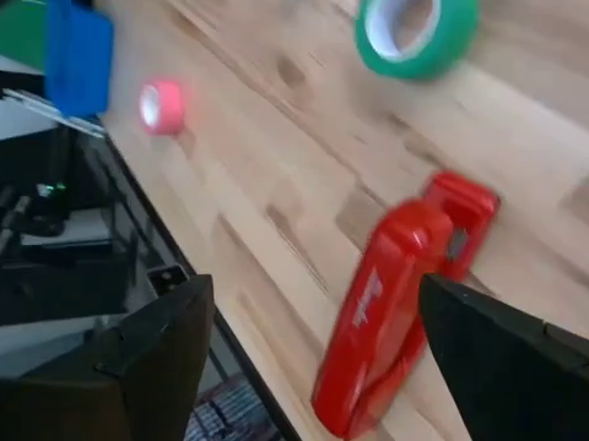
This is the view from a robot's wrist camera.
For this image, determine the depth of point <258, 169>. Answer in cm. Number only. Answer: 34.8
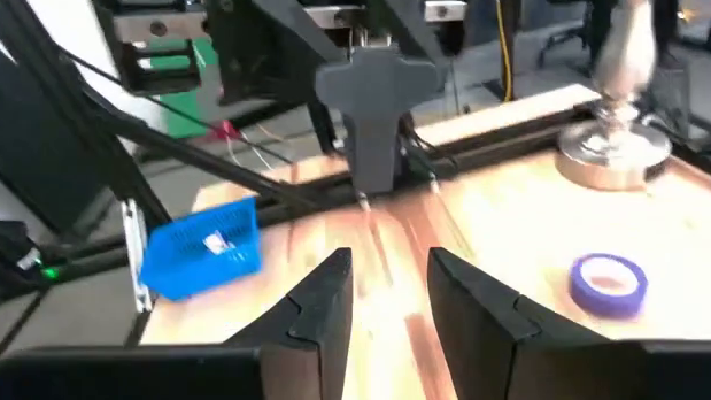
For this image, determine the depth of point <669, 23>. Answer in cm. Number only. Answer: 234.9
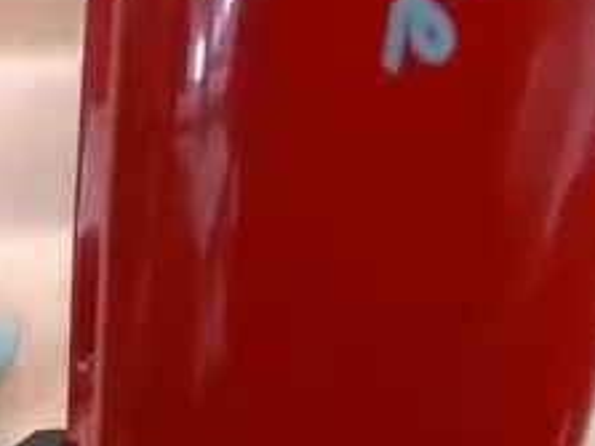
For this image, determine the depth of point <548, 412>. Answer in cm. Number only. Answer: 6.3
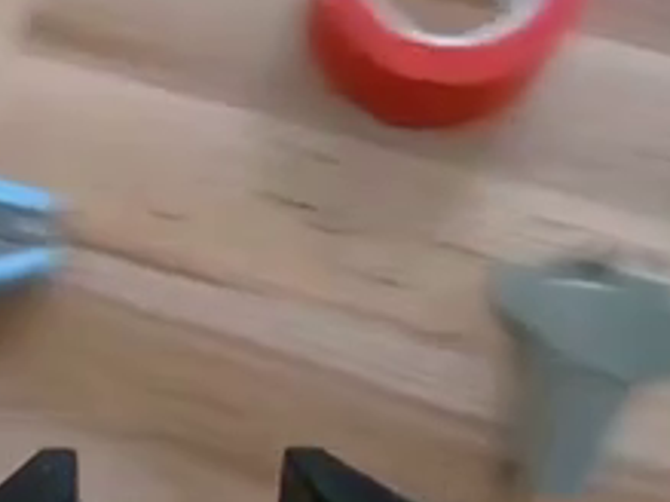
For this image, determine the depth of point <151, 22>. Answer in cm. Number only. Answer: 26.2
